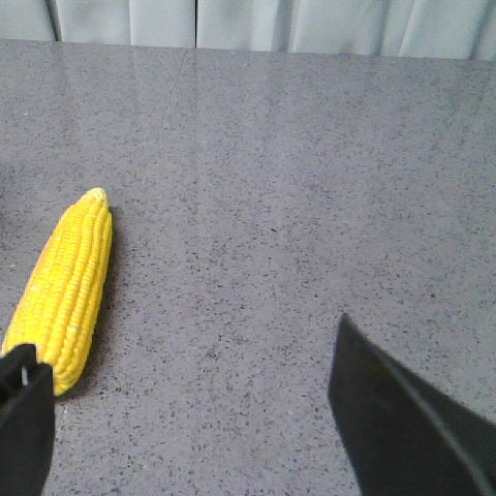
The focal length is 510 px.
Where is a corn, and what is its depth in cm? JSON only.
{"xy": [56, 312], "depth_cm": 30.7}
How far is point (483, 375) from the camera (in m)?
0.32
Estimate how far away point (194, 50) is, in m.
0.69
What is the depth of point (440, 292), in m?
0.37
